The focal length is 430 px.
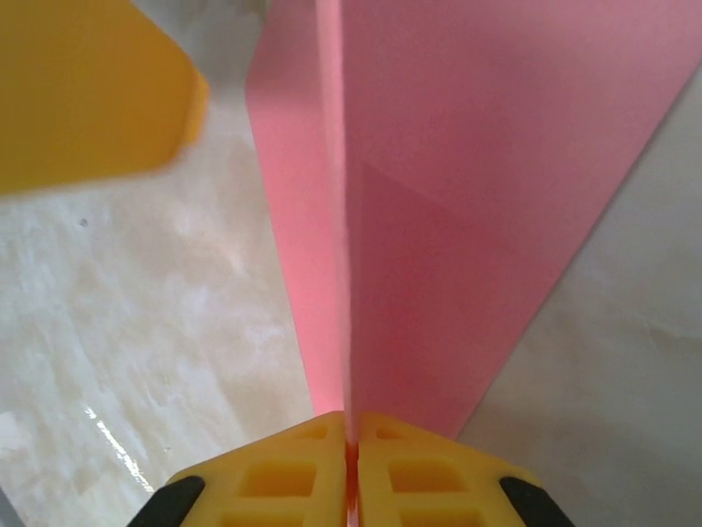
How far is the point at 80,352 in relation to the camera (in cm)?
17.7

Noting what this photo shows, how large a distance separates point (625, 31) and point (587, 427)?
7.3cm

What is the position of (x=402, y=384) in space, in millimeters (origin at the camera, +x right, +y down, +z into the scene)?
(12, 28, 102)

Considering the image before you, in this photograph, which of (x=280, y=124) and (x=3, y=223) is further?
(x=3, y=223)

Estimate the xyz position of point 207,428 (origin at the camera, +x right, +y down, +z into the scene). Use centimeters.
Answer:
(-4.7, 5.3, 14.2)

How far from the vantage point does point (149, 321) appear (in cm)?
15.2

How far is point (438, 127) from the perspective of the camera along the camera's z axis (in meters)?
0.092

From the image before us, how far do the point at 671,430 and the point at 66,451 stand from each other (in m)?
0.224

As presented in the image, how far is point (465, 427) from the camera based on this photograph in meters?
0.097

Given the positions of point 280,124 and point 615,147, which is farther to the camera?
point 280,124

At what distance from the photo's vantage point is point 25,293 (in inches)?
7.75

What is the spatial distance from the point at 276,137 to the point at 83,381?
0.138 m

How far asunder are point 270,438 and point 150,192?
10.3 centimetres

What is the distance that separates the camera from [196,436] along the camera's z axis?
14.4cm

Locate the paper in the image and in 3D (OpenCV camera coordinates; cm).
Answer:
(461, 220), at (2.3, -1.0, 9.2)

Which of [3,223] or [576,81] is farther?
[3,223]

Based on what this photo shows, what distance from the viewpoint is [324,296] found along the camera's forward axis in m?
0.113

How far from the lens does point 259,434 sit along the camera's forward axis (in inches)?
5.10
